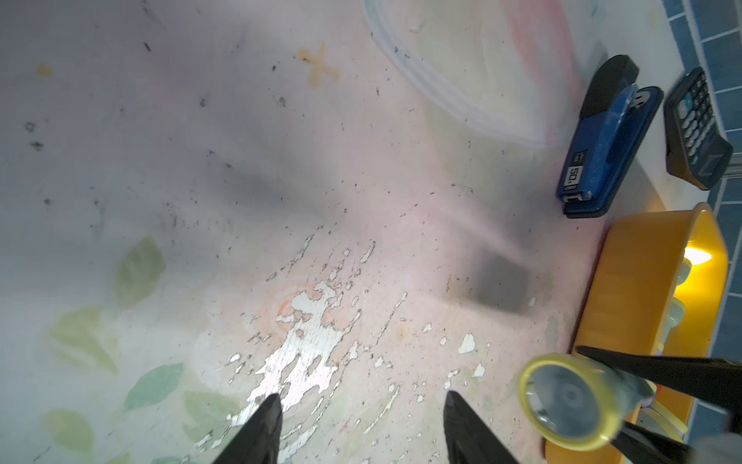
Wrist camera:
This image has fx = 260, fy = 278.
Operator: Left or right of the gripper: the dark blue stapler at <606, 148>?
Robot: Looks like right.
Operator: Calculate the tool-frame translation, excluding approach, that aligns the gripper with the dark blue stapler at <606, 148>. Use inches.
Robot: Move the gripper 9.3 inches to the right and 2.2 inches up.
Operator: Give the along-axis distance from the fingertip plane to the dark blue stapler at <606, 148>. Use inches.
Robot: Still 8.0 inches.
